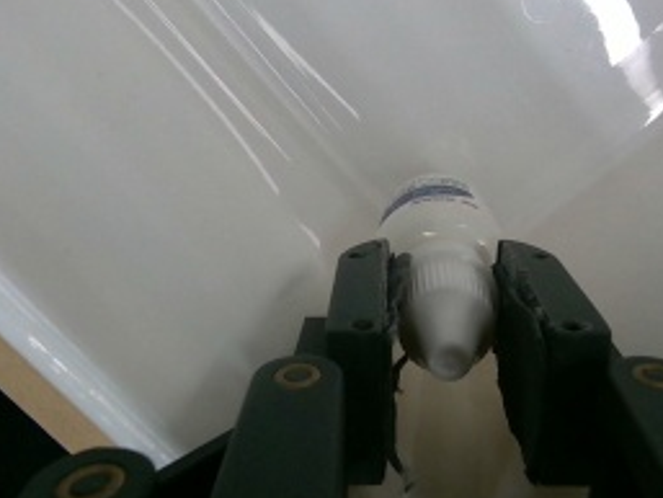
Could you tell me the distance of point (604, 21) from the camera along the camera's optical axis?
5.99 inches

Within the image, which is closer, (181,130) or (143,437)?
(181,130)

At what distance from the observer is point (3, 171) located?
8.13 inches

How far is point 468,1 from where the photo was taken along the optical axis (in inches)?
6.24

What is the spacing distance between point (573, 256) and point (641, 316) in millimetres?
32

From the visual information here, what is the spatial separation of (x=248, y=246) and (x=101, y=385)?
0.086 metres

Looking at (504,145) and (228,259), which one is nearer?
(504,145)

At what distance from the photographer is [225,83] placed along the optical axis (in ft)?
0.592

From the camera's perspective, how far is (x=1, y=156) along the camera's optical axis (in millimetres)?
205

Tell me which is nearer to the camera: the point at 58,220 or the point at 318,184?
the point at 318,184

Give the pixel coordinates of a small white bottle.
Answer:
(442,287)

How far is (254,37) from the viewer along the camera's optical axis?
6.86 inches

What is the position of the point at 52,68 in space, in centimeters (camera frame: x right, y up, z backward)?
(-8.8, 5.8, -19.1)

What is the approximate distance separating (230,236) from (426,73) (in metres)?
0.084

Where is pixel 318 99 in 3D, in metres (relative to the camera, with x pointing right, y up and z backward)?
(-0.003, 0.046, -0.176)

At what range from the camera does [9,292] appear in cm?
22.2

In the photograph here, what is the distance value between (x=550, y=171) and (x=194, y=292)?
129 millimetres

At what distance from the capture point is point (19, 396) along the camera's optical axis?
23.7cm
